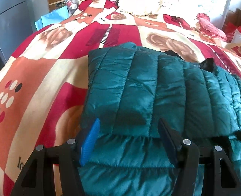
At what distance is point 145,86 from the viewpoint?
160mm

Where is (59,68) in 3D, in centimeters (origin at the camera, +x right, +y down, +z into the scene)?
(-16.1, -7.6, 26.5)

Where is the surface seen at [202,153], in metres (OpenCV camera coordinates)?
(0.058, 0.042, 0.061)

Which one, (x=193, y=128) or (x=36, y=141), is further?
(x=36, y=141)

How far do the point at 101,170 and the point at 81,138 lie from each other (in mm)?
62

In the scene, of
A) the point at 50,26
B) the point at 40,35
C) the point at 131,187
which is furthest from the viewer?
the point at 50,26

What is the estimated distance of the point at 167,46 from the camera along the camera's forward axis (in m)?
0.349

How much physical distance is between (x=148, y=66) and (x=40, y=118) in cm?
22.1

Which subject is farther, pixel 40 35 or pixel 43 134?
pixel 40 35

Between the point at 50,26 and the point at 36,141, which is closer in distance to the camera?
the point at 36,141

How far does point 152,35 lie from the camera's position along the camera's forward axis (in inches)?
15.80

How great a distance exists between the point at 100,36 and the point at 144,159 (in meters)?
0.396

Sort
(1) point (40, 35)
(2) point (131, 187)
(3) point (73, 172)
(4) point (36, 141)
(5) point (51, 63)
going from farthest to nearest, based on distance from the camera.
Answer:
(1) point (40, 35), (5) point (51, 63), (4) point (36, 141), (2) point (131, 187), (3) point (73, 172)

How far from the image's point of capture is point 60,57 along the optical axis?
0.960 ft

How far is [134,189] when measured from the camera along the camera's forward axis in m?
0.099

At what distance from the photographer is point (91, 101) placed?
0.156 m

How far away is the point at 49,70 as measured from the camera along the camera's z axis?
26.1 cm

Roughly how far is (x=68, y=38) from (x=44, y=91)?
25.0 centimetres

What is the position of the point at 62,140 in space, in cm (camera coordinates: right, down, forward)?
(-9.6, 7.0, 16.1)

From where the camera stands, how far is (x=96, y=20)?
48.6 centimetres

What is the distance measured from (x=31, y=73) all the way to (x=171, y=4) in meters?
1.072

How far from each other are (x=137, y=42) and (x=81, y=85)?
240 mm

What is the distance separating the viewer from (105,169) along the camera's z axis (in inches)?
4.50
